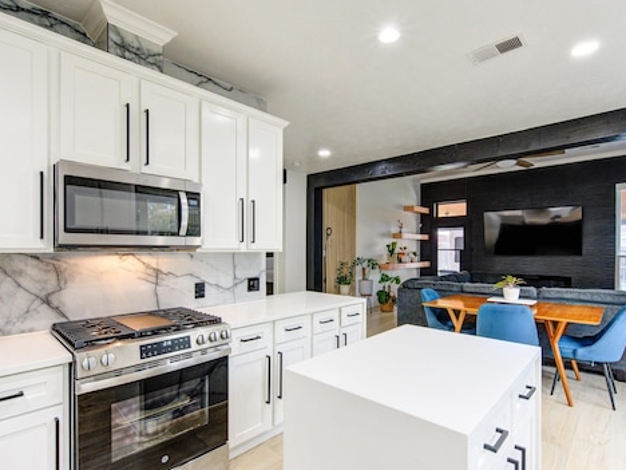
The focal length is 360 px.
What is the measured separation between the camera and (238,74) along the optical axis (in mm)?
2787

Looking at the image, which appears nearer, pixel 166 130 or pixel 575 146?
pixel 166 130

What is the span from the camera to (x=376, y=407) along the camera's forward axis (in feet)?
3.44

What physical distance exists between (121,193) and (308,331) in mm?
1582

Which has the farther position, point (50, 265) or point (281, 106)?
point (281, 106)

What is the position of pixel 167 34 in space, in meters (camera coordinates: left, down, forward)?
(0.88, -1.22, 2.27)

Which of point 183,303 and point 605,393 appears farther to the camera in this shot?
point 605,393

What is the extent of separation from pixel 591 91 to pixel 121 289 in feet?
12.8

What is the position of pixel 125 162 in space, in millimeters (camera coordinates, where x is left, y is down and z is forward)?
(1057, -403, 2081)

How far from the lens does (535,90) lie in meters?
2.94

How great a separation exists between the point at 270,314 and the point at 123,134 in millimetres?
1444

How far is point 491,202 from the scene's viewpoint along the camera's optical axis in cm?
767

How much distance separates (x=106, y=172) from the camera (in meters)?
1.96

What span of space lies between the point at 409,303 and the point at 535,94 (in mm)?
3012

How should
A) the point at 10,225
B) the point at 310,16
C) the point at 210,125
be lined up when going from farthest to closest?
the point at 210,125 > the point at 310,16 > the point at 10,225

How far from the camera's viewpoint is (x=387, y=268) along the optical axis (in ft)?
25.4

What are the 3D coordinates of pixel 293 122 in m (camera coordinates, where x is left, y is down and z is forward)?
(0.20, -1.17, 3.81)

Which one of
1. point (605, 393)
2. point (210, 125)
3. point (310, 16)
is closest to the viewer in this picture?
point (310, 16)

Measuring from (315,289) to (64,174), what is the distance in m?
4.58

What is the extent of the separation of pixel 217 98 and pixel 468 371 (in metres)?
2.25

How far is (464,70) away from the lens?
8.69 feet

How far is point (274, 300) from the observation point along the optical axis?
3.19 metres

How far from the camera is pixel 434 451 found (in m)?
0.92
